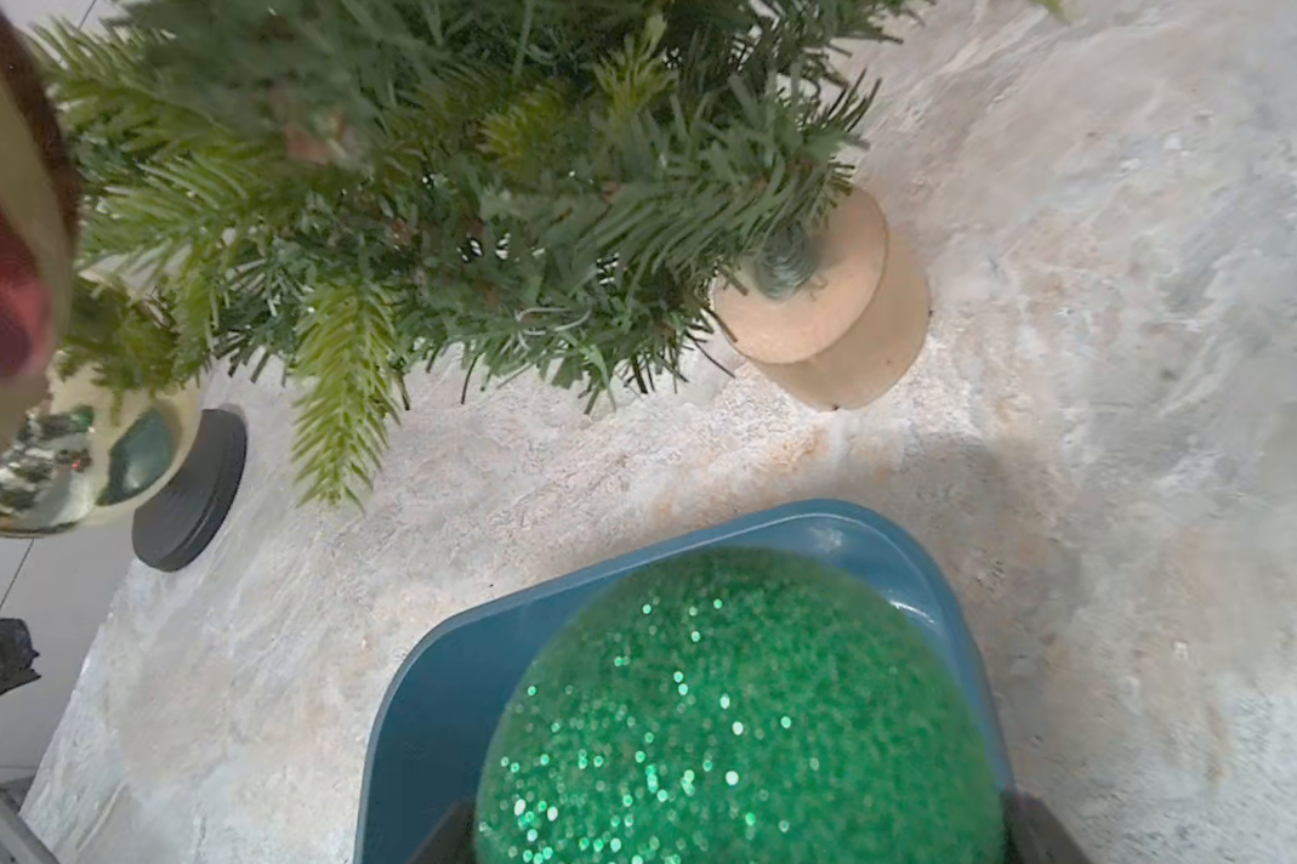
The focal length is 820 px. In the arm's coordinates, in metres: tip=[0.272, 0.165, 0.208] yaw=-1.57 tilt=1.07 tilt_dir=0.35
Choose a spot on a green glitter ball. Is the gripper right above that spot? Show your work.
Green glitter ball: at (740, 796)
Spot straight below the gripper: (740, 834)
Error right in the image ≈ 0.011 m
Error up in the image ≈ 0.003 m
Image right, in the arm's axes = (cos(yaw), sin(yaw)) = (cos(-1.57), sin(-1.57)) = (0.001, -1.000)
Image up, in the arm's axes = (-sin(yaw), cos(yaw)) = (1.000, 0.001)
Move = error right × image right + error up × image up = 0.011 × (0.001, -1.000) + 0.003 × (1.000, 0.001) = (0.003, -0.011) m
Target = tip + move = (0.272, 0.165) + (0.003, -0.011) = (0.275, 0.154) m
Length of the move = √(0.003² + (-0.011)²) = 0.011 m
Lined up (within 0.02 m)? 0.011 < 0.02, so yes
